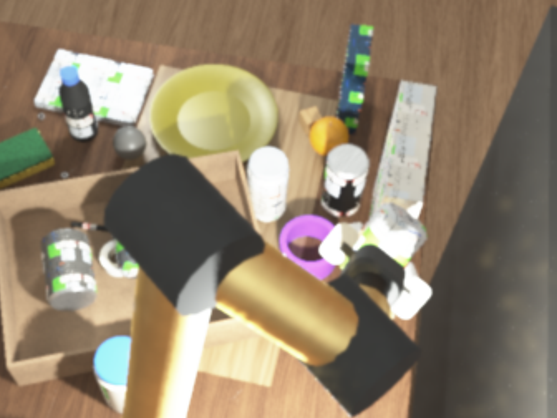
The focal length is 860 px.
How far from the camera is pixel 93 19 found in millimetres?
2850

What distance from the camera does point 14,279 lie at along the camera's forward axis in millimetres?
1355

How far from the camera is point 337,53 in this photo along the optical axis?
2.81 m

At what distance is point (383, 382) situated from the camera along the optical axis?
0.70 m

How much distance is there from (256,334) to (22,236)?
1.375 ft

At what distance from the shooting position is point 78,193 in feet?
4.59

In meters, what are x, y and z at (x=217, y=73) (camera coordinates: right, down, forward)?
(-0.110, -0.243, 1.575)

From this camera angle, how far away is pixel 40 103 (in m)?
1.53

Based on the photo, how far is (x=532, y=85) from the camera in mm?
1449

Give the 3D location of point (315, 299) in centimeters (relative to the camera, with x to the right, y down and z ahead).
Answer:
(2.9, 7.2, 67.5)

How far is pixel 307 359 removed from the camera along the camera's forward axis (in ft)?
2.30

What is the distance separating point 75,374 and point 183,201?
29.55 inches
